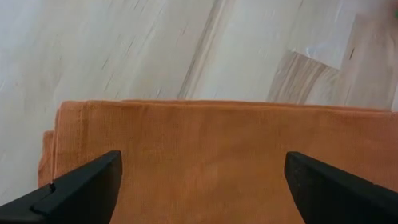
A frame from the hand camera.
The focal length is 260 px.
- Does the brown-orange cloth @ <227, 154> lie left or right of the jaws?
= right
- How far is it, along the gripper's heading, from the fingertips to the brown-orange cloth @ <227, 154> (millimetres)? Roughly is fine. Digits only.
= 47
